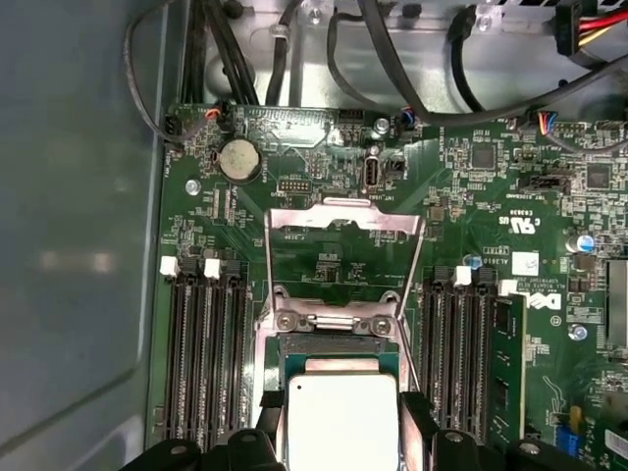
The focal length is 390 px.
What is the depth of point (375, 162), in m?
0.186
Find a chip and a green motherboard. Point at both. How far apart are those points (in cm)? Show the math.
Chip: at (599, 172), depth ≈ 19.4 cm
Green motherboard: at (517, 357), depth ≈ 16.2 cm
Offset in the image plane ≈ 10.2 cm
Depth offset = 19.4 - 16.2 = 3.2 cm
Total distance = √(offset in the image plane² + depth offset²) = √(10.2² + 3.2²) = 10.7 cm
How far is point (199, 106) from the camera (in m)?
0.200
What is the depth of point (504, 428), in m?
0.169
